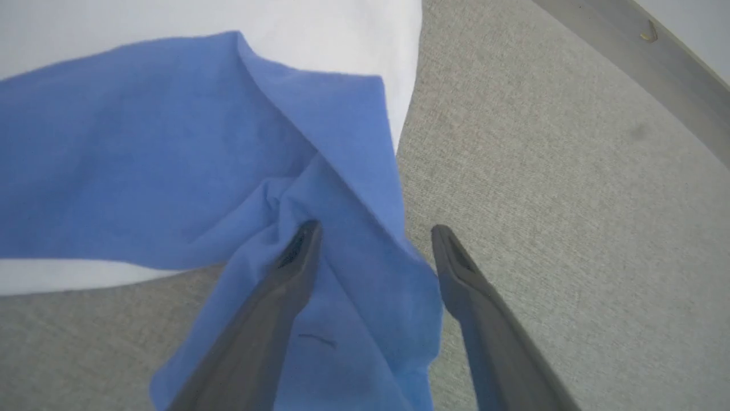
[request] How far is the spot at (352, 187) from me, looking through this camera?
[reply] 0.101 meters
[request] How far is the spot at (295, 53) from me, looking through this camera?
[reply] 0.128 meters
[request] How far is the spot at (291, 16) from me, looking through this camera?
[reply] 0.130 meters
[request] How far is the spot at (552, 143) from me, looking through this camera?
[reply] 0.164 meters
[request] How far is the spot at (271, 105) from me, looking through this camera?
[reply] 0.111 meters
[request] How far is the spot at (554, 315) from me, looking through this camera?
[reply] 0.145 meters
